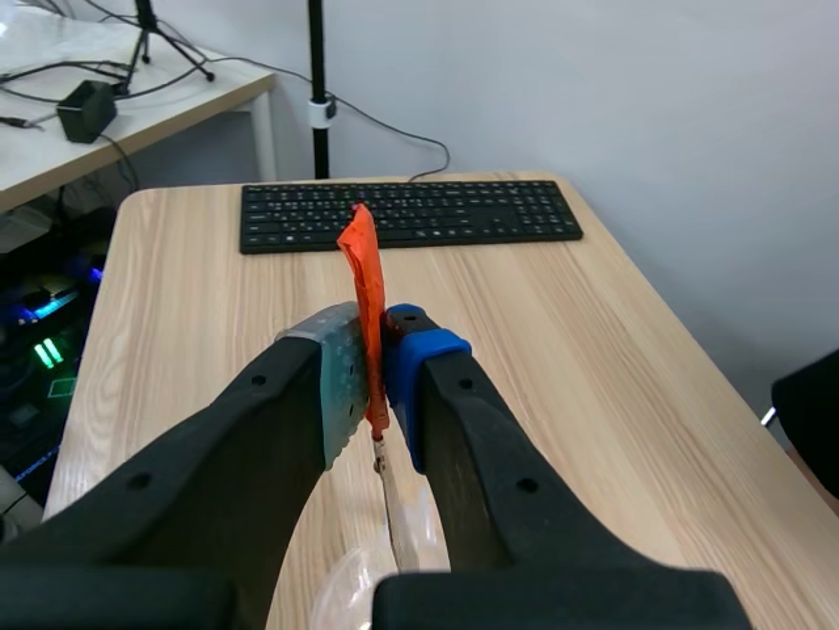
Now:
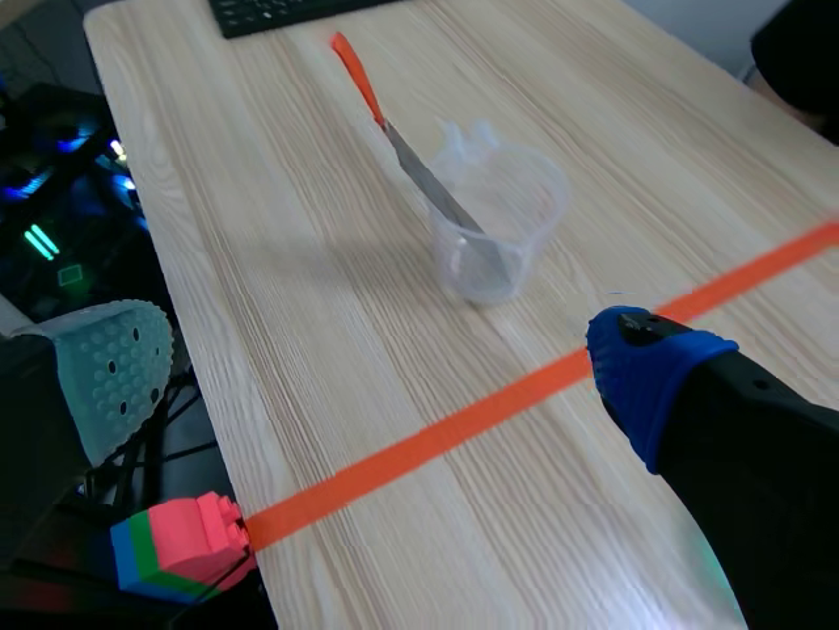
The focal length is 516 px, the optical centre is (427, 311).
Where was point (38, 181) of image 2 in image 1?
[57, 304]
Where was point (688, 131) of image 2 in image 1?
[699, 500]
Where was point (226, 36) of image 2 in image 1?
[242, 251]
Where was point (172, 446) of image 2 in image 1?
out of view
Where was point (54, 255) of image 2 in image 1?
[55, 363]
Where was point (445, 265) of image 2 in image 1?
out of view
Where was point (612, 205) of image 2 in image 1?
hidden
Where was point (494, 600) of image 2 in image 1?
out of view
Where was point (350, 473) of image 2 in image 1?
out of view
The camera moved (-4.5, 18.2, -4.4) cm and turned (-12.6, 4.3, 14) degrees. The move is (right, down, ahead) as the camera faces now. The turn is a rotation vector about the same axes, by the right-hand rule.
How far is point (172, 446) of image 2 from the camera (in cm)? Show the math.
Same point in image 1: out of view, so can't triangulate
Depth by eye ≈ 51.4 cm
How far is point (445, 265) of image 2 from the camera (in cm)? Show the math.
Same point in image 1: out of view, so can't triangulate
Depth by eye ≈ 37.1 cm
